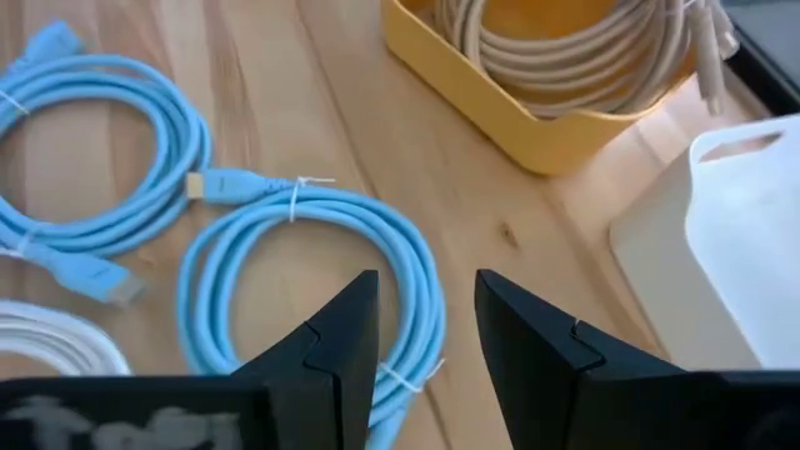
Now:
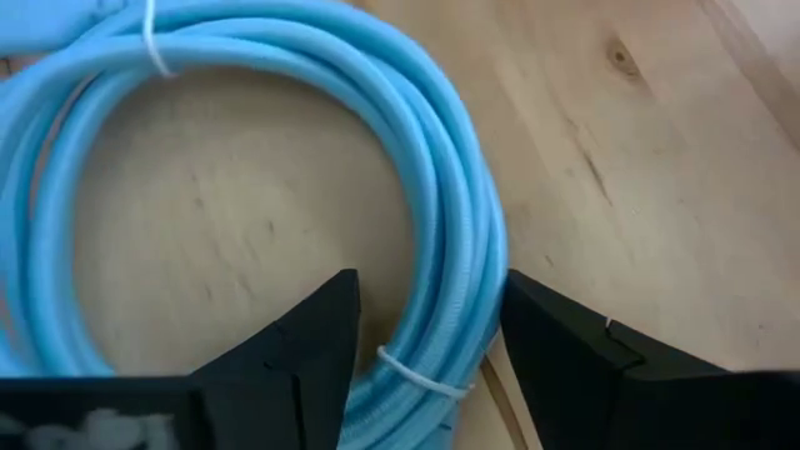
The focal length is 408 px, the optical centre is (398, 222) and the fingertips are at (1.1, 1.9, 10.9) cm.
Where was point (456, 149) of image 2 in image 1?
[423, 268]
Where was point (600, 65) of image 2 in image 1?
[497, 238]
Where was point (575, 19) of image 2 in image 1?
[485, 214]
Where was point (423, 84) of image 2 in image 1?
[409, 237]
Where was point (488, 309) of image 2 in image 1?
[436, 349]
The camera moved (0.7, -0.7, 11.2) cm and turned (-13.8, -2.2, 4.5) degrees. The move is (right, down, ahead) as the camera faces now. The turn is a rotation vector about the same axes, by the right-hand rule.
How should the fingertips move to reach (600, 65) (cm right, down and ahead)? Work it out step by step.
Match in image 1: (497, 238)
Lens distortion: small
With the camera's turn undone = (497, 238) rotated by (13.8, 2.2, -4.5) degrees = (513, 130)
Disparity in x = 513 - 600 = -87 px
Pixels from centre = 513 - 398 = 115 px
Depth = (focal length * move right - pixels from centre * move ahead) / disparity = (408 * 0.7 - 115 * 11.2) / (-87) = (285.6 - 1288) / (-87) = -1002.4 / (-87) = 11.5 cm
Right of the camera = (x - centre x) * depth / focal length = (600 - 398) * 11.5 / 408 = 5.7 cm
Down from the camera = (y - centre y) * depth / focal length = (65 - 222) * 11.5 / 408 = -4.4 cm
From the fingertips = (right, down, depth) - fingertips = (5.7, -4.4, 11.5) - (1.1, 1.9, 10.9) = (4.6, -6.3, 0.6) cm
Between the fingers? no
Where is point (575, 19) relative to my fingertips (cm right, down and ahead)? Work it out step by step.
Match in image 1: (485, 214)
Lens distortion: small
With the camera's turn undone = (485, 214) rotated by (13.8, 2.2, -4.5) degrees = (500, 105)
Disparity in y = 105 - 19 = 86 px
Pixels from centre = 105 - 222 = -117 px
Depth = (focal length * move down - pixels from centre * move ahead) / disparity = (408 * (-0.7) - (-117) * 11.2) / 86 = (-285.6 - (-1310.4)) / 86 = 1024.8 / 86 = 11.9 cm
Right of the camera = (x - centre x) * depth / focal length = (575 - 398) * 11.9 / 408 = 5.2 cm
Down from the camera = (y - centre y) * depth / focal length = (19 - 222) * 11.9 / 408 = -5.9 cm
From the fingertips = (right, down, depth) - fingertips = (5.2, -5.9, 11.9) - (1.1, 1.9, 10.9) = (4.1, -7.8, 1.0) cm
Between the fingers? no
